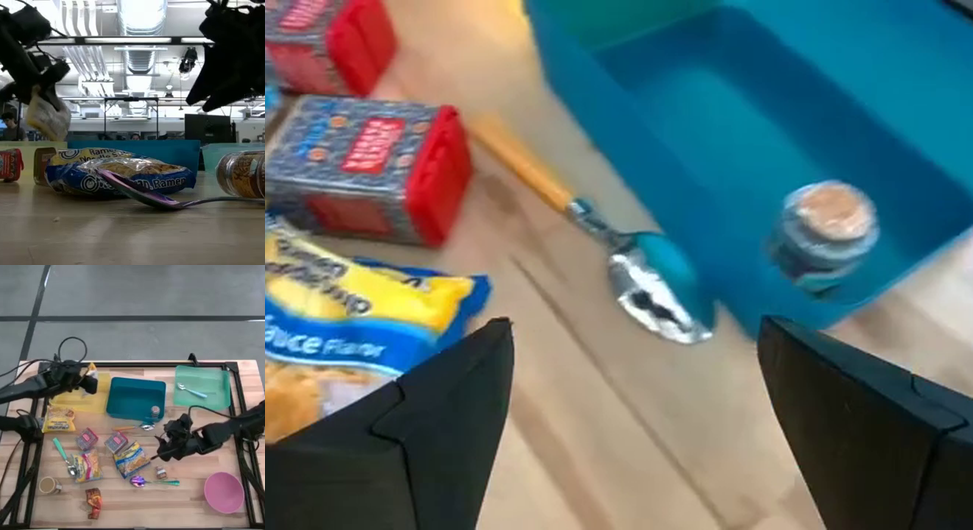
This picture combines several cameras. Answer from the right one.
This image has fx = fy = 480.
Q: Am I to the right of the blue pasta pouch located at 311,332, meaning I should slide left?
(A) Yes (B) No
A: (A) Yes
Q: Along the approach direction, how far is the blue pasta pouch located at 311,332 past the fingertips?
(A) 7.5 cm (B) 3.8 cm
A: (A) 7.5 cm
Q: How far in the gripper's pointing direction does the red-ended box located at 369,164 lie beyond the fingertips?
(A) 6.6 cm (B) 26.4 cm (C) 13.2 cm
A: (C) 13.2 cm
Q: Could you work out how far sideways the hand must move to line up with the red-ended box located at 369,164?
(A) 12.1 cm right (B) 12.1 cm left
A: (B) 12.1 cm left
